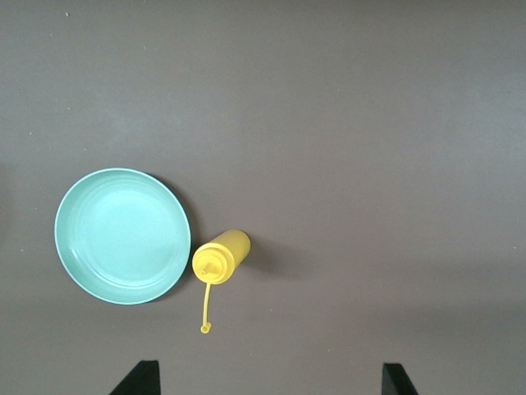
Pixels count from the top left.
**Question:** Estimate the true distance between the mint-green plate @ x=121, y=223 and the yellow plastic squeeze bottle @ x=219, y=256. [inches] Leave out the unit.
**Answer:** 9.1

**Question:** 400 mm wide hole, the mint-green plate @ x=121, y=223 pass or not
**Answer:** yes

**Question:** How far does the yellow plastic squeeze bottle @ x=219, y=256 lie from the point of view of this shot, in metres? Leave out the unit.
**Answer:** 0.412

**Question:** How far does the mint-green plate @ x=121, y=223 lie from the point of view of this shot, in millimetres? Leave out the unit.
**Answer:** 557

